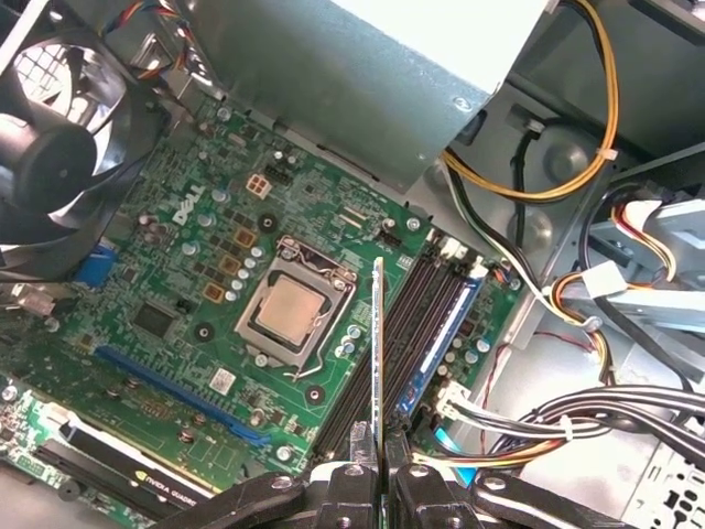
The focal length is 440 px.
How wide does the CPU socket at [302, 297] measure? about 5.0 centimetres
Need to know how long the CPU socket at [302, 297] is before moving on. about 7.2 centimetres
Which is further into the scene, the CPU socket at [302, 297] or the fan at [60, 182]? the CPU socket
